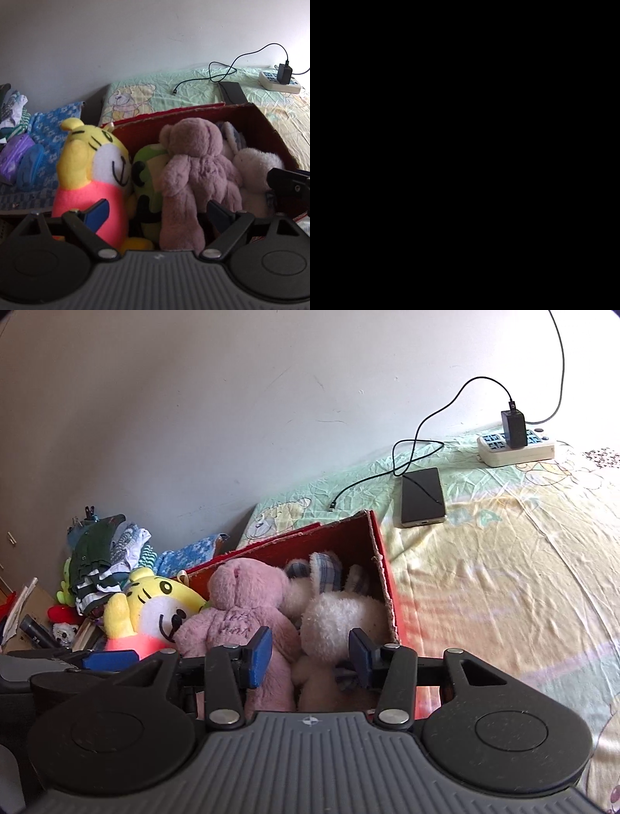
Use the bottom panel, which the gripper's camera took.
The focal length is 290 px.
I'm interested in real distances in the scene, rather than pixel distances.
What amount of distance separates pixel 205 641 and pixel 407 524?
0.34m

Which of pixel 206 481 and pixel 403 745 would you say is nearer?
pixel 403 745

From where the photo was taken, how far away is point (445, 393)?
1.732 ft

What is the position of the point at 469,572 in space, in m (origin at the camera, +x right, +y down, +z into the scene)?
(0.196, 0.013, 0.321)

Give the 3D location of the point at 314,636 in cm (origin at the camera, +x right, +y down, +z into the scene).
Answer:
(0.2, 5.1, 19.4)

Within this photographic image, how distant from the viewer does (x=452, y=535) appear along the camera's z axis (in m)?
0.38

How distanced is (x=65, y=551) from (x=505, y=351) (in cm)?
169.2

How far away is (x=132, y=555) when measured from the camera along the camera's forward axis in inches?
26.14

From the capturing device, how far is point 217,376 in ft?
1.77

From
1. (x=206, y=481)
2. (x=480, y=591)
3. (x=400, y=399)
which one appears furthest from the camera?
(x=206, y=481)

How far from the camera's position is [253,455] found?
0.68 metres

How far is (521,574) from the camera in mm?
280

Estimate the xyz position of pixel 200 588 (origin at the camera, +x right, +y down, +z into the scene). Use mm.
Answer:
(-136, 32, 337)

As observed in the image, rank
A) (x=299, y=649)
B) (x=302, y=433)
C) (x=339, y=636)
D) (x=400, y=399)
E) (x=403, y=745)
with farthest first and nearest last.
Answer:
(x=302, y=433) → (x=400, y=399) → (x=299, y=649) → (x=339, y=636) → (x=403, y=745)

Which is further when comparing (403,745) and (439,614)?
(439,614)

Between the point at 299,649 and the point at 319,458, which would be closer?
the point at 299,649

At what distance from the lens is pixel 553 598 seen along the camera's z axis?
0.778 feet

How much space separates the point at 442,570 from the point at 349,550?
0.14 m

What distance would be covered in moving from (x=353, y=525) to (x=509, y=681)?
225 millimetres

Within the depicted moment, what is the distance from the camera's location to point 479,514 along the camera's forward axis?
381 mm

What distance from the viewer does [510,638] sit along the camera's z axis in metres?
0.24

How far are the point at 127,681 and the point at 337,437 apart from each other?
663 mm

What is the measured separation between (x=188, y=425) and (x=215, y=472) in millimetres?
151
